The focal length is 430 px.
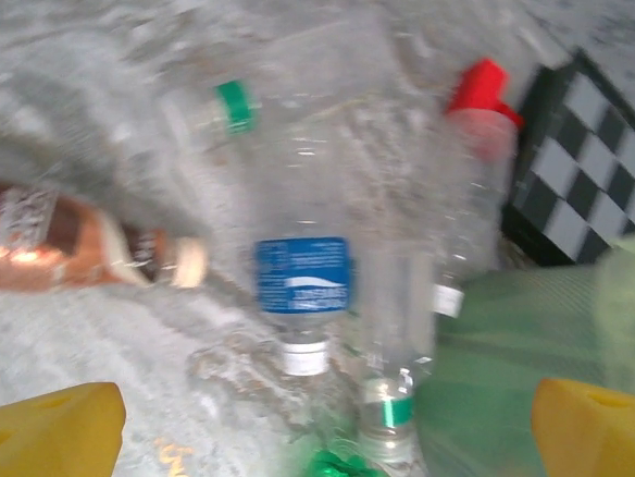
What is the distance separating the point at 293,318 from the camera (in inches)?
10.49

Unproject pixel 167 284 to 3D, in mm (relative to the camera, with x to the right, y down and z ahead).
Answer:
(-102, 31, 289)

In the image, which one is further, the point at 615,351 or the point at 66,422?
the point at 615,351

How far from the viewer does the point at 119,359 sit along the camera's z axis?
0.902 ft

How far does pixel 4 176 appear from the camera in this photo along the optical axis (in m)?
0.259

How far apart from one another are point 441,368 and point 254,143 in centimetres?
21.7

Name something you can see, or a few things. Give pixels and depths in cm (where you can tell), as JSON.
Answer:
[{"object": "bin wall", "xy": [532, 342], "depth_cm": 25.1}, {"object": "red-capped bottle", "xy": [477, 124], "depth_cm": 34.4}, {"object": "clear blue-labelled bottle", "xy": [303, 273]}]

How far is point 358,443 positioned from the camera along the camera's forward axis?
330 millimetres

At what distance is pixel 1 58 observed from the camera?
263mm

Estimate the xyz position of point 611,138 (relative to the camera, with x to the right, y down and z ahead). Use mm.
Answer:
(286, -97, 410)

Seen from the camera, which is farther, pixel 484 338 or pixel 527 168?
pixel 527 168

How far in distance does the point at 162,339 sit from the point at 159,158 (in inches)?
4.83

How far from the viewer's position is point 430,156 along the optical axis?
372 mm

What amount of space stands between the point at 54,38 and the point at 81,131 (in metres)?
0.061

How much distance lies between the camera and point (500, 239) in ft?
1.322

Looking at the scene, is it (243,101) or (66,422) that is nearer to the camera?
(66,422)

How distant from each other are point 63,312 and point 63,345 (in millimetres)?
21

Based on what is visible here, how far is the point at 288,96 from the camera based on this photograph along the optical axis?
0.276 m
